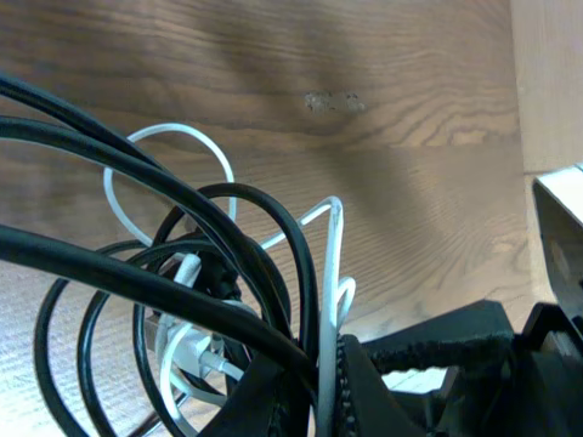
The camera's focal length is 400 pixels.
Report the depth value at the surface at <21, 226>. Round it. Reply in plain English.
The camera is 21 cm from the surface at <21, 226>.
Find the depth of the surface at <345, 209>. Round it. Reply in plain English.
Depth: 38 cm.
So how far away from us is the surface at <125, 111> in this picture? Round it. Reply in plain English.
24 cm, roughly.
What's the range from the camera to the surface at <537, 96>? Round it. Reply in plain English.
Looks like 67 cm.
